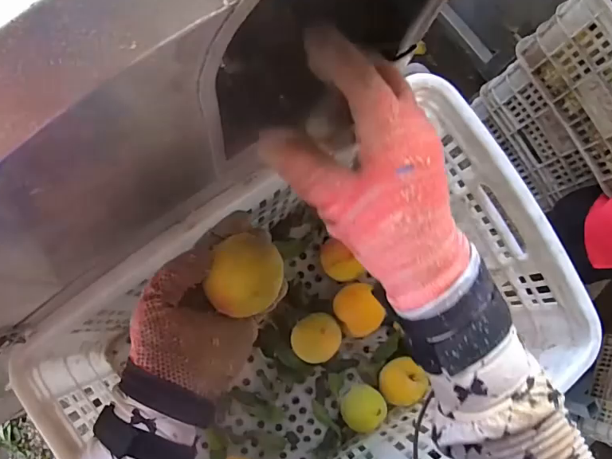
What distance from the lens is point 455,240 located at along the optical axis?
268 millimetres

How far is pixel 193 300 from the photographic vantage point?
337 millimetres

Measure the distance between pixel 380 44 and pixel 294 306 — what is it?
0.392 meters

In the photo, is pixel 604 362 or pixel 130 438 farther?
pixel 604 362

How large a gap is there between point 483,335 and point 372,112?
13.7 centimetres

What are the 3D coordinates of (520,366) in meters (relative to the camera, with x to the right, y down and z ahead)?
(0.136, 0.079, 0.275)

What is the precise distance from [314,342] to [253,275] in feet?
1.136

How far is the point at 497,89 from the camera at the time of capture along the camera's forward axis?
3.543 feet

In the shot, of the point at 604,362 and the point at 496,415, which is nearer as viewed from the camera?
the point at 496,415

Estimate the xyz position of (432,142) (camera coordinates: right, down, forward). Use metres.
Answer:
(0.066, -0.046, 0.248)

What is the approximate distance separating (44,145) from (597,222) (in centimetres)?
92.4

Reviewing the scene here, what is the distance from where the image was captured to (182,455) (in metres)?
0.304

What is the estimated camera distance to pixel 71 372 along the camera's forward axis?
19.29 inches

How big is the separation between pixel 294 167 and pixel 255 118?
5.35 inches

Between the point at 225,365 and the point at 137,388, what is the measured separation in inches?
2.52

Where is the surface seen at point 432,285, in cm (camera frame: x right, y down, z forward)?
(6.9, 2.9, 26.0)

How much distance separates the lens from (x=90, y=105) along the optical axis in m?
0.175

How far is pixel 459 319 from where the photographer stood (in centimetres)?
26.4

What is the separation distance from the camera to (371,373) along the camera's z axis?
686 mm

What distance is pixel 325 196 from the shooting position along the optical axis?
0.841 ft
